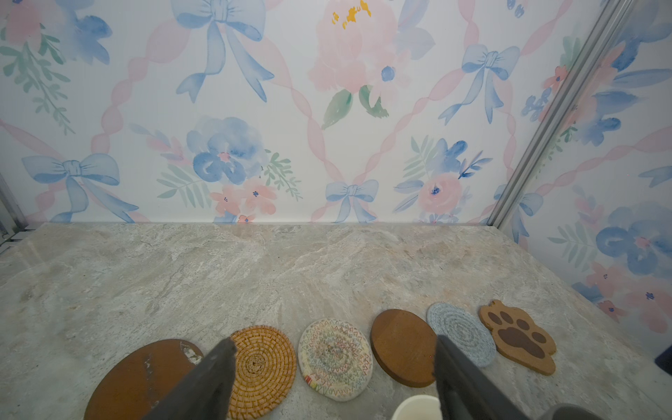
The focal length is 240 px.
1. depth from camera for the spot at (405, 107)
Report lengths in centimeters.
I'd say 53.9 cm.
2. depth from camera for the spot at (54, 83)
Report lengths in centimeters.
I'd say 38.4 cm.
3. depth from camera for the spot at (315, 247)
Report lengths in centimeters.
I'd say 51.8 cm.
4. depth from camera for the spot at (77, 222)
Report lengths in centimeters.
I'd say 49.3 cm.
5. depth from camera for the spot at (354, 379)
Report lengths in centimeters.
I'd say 30.7 cm.
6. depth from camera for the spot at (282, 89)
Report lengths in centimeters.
I'd say 46.4 cm.
